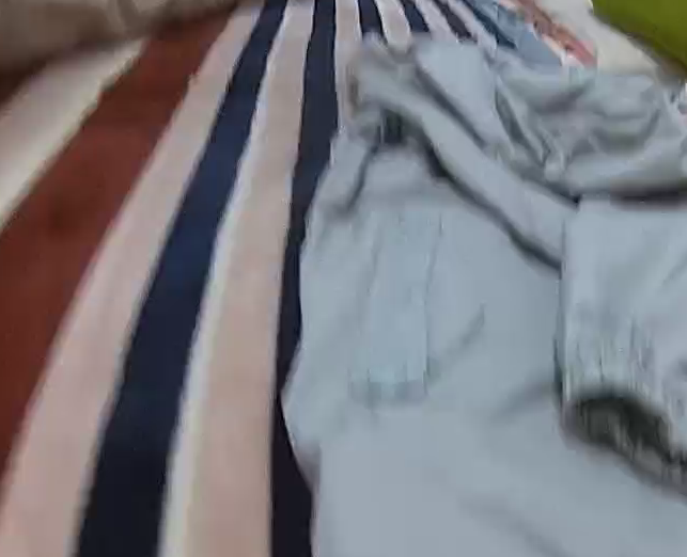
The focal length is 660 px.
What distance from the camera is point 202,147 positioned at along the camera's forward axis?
477 millimetres

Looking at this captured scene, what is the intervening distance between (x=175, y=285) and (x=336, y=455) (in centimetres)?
14.8

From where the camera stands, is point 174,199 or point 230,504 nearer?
point 230,504

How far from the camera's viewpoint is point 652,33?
893 mm

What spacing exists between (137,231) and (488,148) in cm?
26.6

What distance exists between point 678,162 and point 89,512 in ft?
1.556

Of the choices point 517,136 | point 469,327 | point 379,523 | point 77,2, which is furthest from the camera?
point 77,2

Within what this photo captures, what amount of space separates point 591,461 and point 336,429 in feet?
0.374

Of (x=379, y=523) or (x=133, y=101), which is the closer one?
(x=379, y=523)

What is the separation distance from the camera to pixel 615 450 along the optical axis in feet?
0.884

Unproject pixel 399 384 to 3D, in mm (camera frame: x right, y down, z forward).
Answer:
(24, 46, 281)

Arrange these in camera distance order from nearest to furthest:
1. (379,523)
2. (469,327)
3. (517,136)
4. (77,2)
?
(379,523) → (469,327) → (517,136) → (77,2)

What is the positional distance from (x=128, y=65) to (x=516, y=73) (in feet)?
1.208

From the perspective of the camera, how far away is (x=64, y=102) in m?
0.520

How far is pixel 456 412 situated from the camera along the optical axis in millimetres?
272

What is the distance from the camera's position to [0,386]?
260 mm

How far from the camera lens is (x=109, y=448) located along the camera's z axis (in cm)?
24.4

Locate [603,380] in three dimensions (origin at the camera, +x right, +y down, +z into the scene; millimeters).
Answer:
(110, 41, 262)

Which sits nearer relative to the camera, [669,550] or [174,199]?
[669,550]

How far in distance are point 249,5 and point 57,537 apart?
83.6 centimetres

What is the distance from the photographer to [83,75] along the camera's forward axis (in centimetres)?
58.1

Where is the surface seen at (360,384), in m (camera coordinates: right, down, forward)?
(0.007, 0.045, 0.277)

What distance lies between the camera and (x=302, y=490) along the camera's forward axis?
241 millimetres
